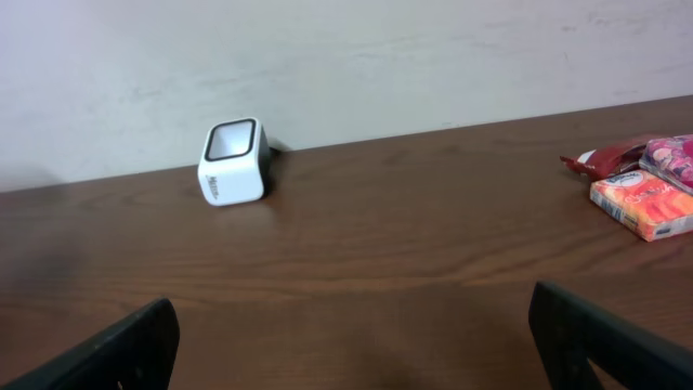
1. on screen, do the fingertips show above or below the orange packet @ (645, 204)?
below
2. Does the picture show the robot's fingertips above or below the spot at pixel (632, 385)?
above
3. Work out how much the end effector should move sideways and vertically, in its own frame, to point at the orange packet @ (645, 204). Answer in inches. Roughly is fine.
11 inches to the right and 3 inches down
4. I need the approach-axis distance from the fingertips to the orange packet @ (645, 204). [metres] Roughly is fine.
0.22 metres
